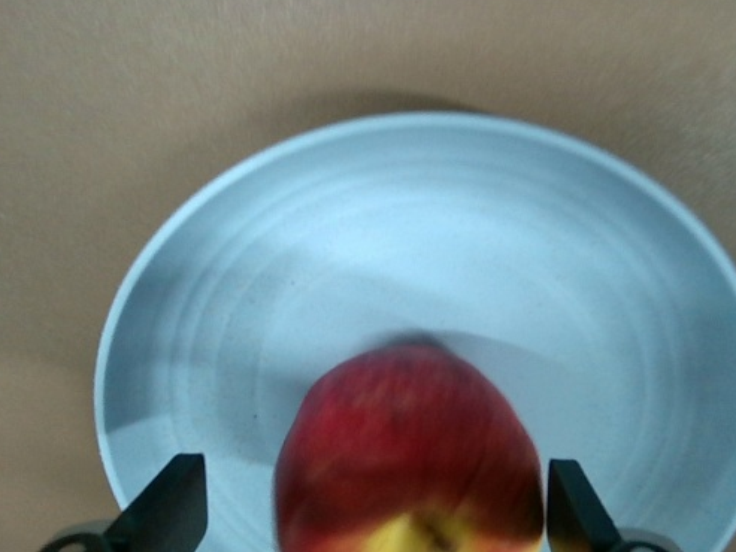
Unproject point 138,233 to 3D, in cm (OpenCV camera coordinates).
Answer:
(-7.0, -1.3, 18.3)

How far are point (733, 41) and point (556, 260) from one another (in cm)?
7.5

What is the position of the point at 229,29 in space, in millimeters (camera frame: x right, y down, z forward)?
(-37, -67, 159)

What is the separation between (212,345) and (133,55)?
8.6 centimetres

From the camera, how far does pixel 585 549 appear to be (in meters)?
0.114

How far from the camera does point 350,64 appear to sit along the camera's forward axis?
159mm

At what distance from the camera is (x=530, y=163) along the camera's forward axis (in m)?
0.147

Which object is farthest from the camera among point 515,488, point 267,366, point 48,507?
point 48,507

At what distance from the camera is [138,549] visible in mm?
119

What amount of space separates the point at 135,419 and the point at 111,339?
3.2cm

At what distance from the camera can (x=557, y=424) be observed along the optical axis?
0.185m

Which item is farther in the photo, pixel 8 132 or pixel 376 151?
pixel 8 132

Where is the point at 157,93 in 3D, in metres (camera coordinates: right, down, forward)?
(-0.059, -0.051, 0.167)

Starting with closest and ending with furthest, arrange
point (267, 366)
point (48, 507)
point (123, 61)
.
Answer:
point (123, 61) < point (267, 366) < point (48, 507)

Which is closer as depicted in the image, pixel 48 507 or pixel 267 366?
pixel 267 366

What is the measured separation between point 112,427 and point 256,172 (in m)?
0.091

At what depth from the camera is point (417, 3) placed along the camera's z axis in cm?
15.1

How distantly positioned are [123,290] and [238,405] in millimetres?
56

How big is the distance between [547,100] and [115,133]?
0.123 m

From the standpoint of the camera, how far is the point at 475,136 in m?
0.142

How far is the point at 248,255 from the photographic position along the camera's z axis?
0.558ft

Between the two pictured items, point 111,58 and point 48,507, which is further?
point 48,507

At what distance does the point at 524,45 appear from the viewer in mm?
152
